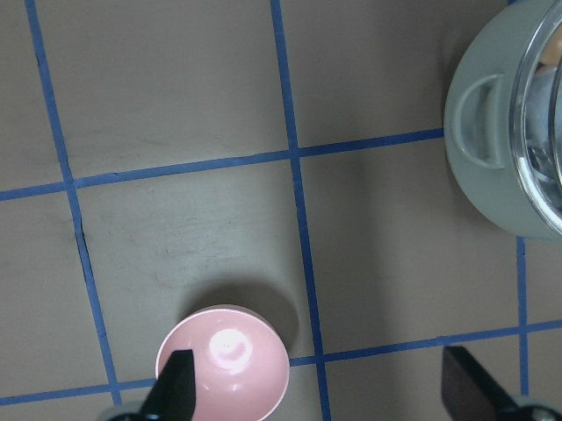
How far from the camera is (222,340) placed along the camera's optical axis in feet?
1.492

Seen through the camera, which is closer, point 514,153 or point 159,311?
point 514,153

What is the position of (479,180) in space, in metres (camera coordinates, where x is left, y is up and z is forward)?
(-0.173, 0.026, 0.363)

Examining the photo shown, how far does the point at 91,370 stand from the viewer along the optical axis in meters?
0.465

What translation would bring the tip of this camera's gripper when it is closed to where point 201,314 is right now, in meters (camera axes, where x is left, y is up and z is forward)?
(0.095, -0.046, 0.245)

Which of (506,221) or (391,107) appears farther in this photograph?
(391,107)

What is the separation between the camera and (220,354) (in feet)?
1.499

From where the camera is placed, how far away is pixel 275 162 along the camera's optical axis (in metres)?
0.432

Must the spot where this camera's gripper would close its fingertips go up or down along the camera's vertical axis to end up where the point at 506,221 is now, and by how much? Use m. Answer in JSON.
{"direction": "up", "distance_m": 0.048}

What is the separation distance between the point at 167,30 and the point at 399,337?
0.417 meters

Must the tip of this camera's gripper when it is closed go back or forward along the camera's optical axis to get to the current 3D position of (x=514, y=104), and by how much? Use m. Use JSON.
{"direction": "forward", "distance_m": 0.141}

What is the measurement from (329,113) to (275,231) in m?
0.139

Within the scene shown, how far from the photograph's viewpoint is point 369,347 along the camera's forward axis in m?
0.470

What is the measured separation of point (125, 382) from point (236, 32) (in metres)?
0.407

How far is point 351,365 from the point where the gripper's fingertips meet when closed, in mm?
342

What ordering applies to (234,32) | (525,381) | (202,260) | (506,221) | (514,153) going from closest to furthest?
(514,153) → (506,221) → (234,32) → (202,260) → (525,381)

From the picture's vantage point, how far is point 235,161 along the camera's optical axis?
1.413 ft

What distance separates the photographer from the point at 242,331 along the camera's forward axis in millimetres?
452

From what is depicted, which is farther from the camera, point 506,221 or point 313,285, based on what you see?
point 313,285

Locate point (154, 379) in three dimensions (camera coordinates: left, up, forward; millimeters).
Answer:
(150, -196, 469)

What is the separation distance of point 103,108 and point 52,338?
0.264m

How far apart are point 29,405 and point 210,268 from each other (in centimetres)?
27.1

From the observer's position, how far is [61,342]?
1.505 ft

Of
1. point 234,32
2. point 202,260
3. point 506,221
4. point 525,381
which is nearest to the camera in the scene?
point 506,221

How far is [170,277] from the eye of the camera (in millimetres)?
450

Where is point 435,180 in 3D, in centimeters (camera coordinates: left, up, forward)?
(-16.3, 3.2, 44.0)

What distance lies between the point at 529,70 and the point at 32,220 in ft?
1.590
